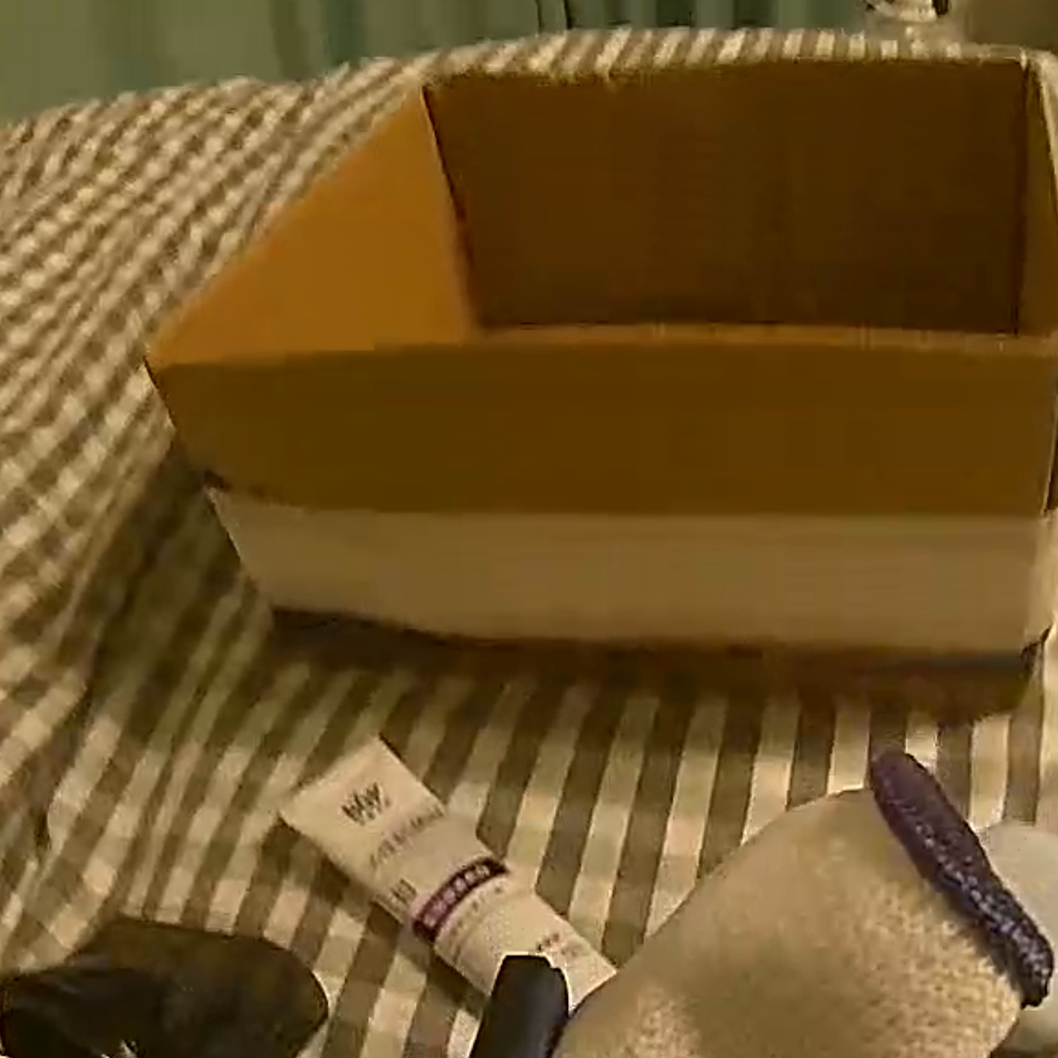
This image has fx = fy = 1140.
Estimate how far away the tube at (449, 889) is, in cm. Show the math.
Actual span ≈ 2.6 cm
Edges: (411, 932), (487, 847)
Span in the image = √((487 − 411)² + (932 − 847)²) = 114 px
Depth = focal length × actual span / span in the image = 1140 × 2.6 / 114 = 26.0 cm
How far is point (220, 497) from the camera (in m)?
0.274
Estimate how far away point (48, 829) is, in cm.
28.3
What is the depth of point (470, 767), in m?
0.290
